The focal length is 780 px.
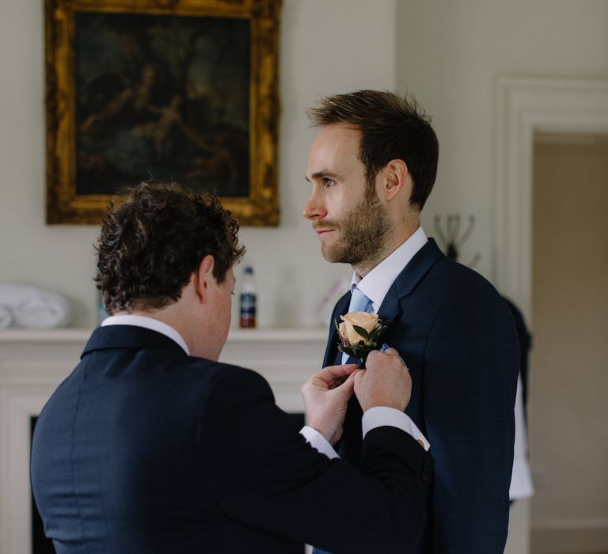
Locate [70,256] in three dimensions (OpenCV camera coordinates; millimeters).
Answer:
(-1077, -93, 3613)

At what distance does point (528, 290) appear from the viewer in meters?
4.16

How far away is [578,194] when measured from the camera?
5.32 m

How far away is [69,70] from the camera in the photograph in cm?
357

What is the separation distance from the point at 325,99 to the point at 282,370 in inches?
85.1

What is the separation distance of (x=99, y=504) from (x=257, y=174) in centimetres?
264

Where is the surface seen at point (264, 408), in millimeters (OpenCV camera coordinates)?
(-61, 200, 1192)

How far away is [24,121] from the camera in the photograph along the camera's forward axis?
359 centimetres

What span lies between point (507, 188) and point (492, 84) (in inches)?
22.0

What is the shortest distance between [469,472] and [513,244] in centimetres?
291

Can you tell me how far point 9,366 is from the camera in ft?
11.5

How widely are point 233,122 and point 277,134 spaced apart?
0.70 feet

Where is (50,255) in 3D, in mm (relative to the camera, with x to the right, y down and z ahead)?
(-1165, -100, 3604)

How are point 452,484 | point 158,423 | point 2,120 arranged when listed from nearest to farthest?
point 158,423, point 452,484, point 2,120

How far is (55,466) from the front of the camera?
48.5 inches

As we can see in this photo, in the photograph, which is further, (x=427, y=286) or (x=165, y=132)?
(x=165, y=132)

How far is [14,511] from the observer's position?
349cm

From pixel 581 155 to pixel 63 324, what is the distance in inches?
142

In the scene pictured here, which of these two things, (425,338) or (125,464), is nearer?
(125,464)

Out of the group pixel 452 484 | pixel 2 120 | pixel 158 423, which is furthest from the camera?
pixel 2 120

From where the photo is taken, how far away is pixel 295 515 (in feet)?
3.92

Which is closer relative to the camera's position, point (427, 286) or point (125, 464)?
point (125, 464)

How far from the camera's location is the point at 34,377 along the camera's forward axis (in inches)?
138
